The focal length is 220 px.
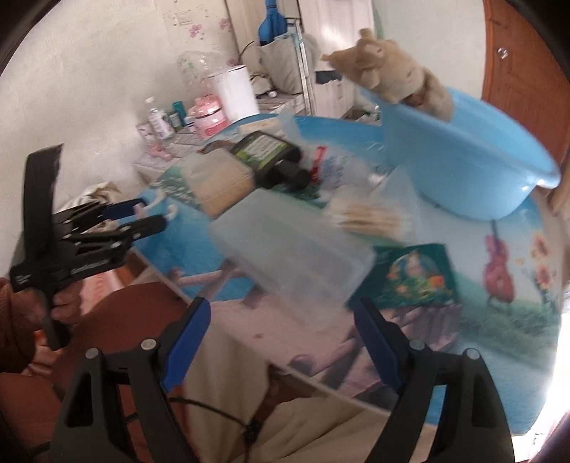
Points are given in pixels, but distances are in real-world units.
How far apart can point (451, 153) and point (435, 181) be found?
0.04 meters

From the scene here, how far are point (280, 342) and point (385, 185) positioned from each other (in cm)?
14.9

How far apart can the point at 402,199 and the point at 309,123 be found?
25.2 centimetres

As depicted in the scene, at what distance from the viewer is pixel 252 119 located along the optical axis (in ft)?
1.32

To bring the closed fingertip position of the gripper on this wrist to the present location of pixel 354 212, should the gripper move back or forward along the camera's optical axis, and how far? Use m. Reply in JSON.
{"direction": "forward", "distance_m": 0.038}

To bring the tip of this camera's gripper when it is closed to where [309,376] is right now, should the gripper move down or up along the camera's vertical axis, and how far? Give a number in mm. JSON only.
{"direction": "down", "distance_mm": 47}

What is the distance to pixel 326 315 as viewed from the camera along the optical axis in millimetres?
139

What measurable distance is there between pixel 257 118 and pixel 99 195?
0.59 metres

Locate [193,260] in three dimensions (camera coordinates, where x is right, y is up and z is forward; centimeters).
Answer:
(-8.0, -1.8, 18.7)

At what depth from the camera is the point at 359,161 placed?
0.18m

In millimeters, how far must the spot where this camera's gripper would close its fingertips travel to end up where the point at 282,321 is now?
22

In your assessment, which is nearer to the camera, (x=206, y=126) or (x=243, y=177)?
(x=243, y=177)

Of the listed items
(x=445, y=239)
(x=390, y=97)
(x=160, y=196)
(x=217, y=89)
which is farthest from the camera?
(x=217, y=89)

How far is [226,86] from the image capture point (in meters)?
0.50

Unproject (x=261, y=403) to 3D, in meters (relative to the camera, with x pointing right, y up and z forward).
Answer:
(-0.027, -0.209, 0.222)

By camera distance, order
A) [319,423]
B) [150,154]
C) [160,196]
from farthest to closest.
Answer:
[150,154]
[160,196]
[319,423]

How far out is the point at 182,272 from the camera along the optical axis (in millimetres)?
180

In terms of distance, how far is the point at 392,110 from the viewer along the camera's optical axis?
0.13 m

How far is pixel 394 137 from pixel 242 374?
0.31m

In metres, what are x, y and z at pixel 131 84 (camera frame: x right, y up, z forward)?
(-0.610, 0.632, 0.554)

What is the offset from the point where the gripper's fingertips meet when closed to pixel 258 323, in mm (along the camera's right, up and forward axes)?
(-17, -20, 13)

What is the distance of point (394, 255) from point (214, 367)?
0.697 feet

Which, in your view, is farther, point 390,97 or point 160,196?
point 160,196

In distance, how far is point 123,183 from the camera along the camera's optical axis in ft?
2.37

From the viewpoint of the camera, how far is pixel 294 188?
215 mm

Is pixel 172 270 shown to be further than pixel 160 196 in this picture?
No

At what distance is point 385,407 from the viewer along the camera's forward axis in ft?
0.30
